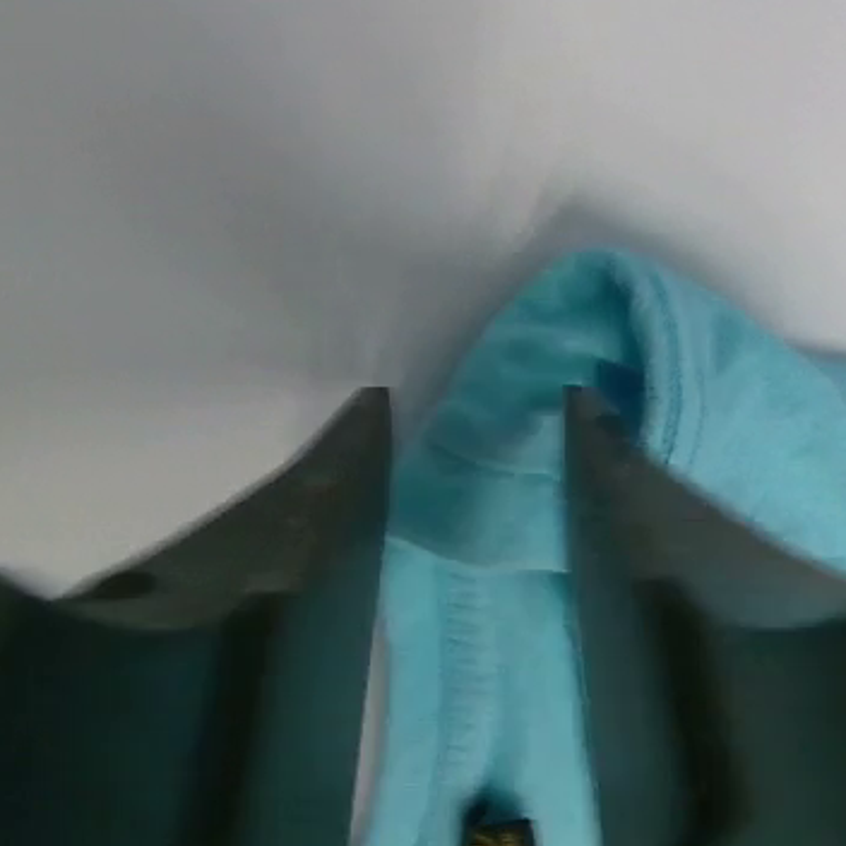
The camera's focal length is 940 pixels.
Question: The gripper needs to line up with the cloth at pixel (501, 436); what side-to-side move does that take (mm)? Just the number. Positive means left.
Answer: -5

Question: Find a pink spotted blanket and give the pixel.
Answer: no pink spotted blanket in this image

